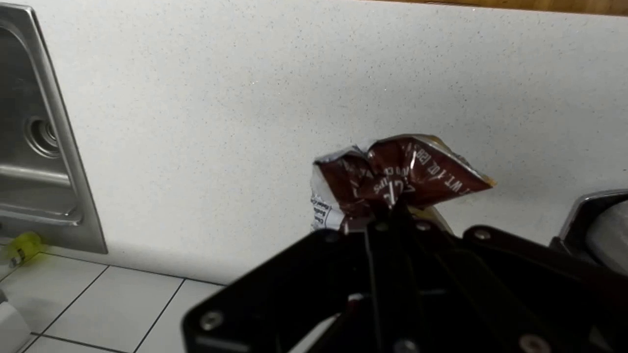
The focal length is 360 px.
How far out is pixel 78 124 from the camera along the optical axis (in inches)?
27.76

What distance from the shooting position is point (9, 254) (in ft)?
2.662

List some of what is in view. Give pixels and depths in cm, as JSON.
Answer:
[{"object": "packet", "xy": [417, 172], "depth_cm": 14.8}]

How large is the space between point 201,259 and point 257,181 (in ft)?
0.837

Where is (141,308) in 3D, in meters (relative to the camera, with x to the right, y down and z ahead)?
(-0.359, 0.269, 0.737)

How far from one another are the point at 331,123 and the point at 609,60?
0.393m

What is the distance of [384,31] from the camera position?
52.5cm

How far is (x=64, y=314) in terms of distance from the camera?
2.329 feet

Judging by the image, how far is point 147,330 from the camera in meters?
0.690

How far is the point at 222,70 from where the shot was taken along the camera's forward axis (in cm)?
59.7

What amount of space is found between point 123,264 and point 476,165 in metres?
0.804

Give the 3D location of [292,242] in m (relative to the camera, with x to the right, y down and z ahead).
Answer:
(-0.048, 0.133, 0.723)

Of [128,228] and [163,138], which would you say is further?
[128,228]

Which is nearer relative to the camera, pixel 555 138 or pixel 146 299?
pixel 555 138

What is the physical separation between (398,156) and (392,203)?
0.066 feet

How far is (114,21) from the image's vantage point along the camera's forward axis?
598mm

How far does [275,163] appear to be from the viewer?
0.654m

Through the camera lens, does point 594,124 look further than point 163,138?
No
